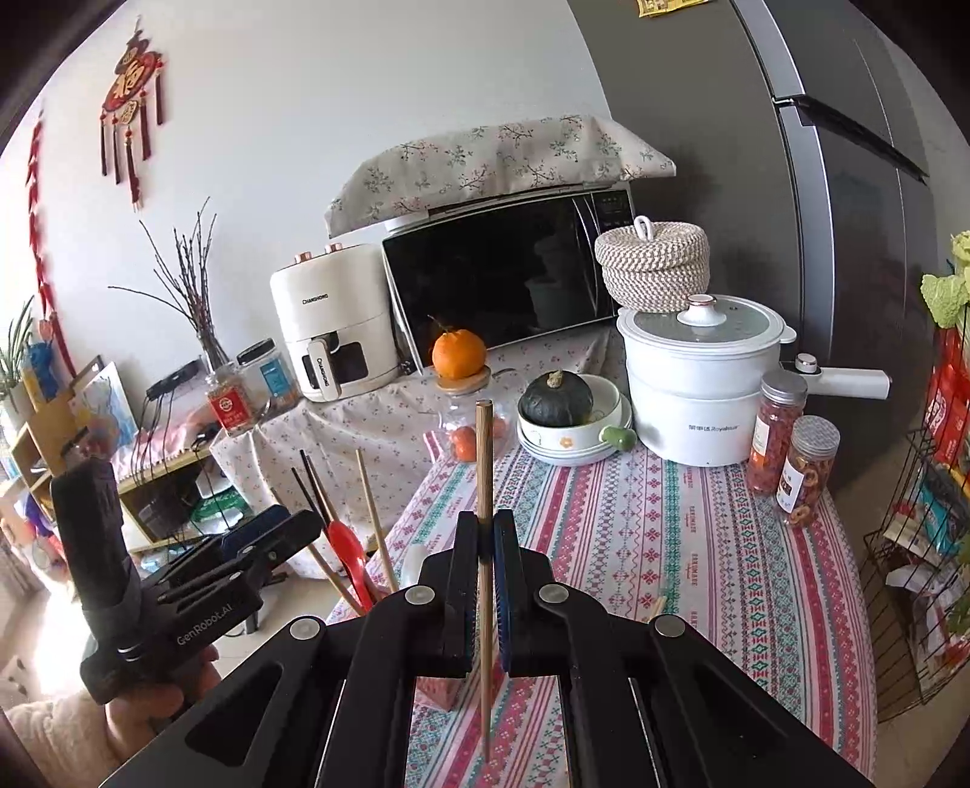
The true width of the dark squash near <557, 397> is 10 cm.
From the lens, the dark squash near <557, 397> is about 49 cm away.
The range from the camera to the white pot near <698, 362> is 35 cm.
